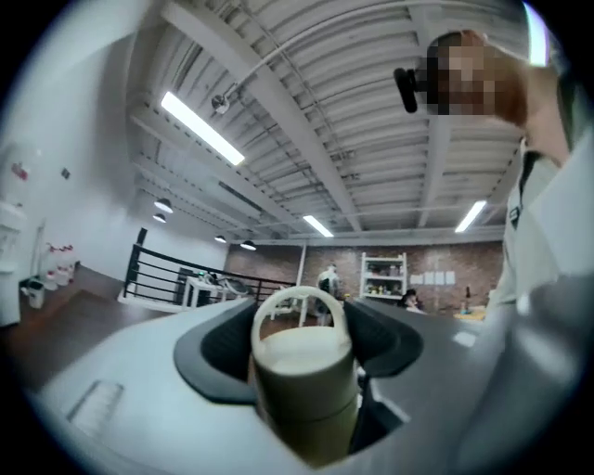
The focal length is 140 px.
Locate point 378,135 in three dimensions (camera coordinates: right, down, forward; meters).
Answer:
(1.023, -1.225, 1.426)

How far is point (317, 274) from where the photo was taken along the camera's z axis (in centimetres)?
420.3

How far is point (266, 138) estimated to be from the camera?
5.923ft

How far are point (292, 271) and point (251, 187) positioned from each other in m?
3.057

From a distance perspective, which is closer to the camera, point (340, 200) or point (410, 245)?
point (340, 200)

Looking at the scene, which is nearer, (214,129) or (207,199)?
(214,129)

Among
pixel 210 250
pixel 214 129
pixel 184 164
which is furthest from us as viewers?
pixel 210 250

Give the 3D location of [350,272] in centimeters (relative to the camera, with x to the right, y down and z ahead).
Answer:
(147.2, 113.1, 368.9)

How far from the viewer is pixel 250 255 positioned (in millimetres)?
6113

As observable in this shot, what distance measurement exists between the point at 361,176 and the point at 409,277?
273.1 cm

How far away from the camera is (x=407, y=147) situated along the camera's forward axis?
1.422 metres

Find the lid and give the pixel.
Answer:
(303, 357)

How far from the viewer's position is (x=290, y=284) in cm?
417.0

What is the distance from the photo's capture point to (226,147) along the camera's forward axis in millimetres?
1344

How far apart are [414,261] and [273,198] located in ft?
12.819

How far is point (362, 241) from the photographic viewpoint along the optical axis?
3.796 m

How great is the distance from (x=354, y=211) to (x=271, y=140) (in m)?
2.153

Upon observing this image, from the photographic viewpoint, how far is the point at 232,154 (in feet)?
4.718
